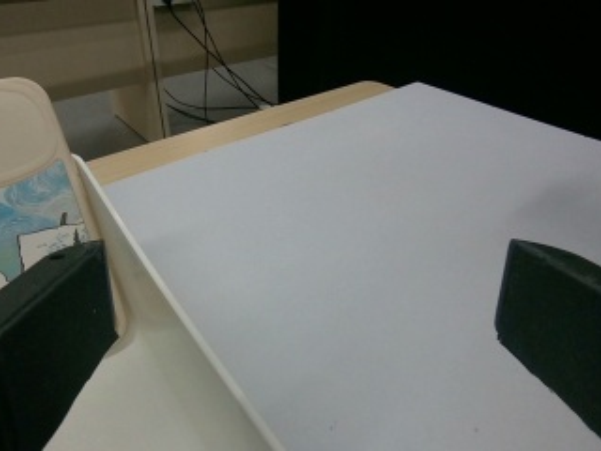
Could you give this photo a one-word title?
Workspace
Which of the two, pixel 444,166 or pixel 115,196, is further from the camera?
Pixel 444,166 sits farther back.
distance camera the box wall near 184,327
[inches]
Looks like 6.2 inches.
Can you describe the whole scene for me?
Two dark gripper fingers reach in from the sides over a table mostly covered by a plain, pale surface. On the left, a cream item with a blue, painterly picture leans inside a white box or tray. Behind the table there are loose black cables, some light-coloured furniture and a large black area.
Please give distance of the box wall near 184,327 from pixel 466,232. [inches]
Estimated: 11.4 inches.
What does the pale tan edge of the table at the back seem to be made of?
It looks like wood or a wood-effect laminate.
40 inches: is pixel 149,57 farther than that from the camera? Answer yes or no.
Yes.
